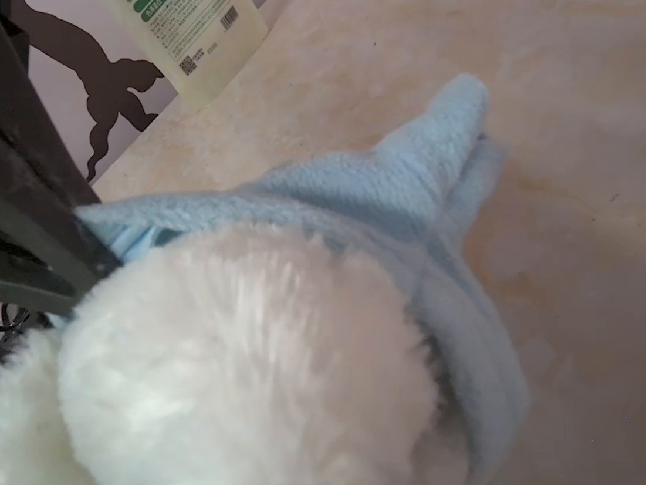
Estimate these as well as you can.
What's the distance between the spot at x=267, y=116 and the spot at x=348, y=84? [meters] -> Straight line: 0.089 m.
Tell me the distance between the camera and the spot at x=75, y=200. [meters] -> Roughly 0.089 m.
What's the distance to the spot at x=348, y=84 from the camera position? [meters] -> The depth is 0.370 m.
Which one is more in the foreground, the spot at x=641, y=120 or the spot at x=348, y=176? -> Closer: the spot at x=348, y=176
Is the spot at x=304, y=39 or is the spot at x=449, y=33 the farther one from the camera? -> The spot at x=304, y=39 is the farther one.
What distance is the spot at x=267, y=116 from the camera at? [meters] -> It's about 0.408 m away.
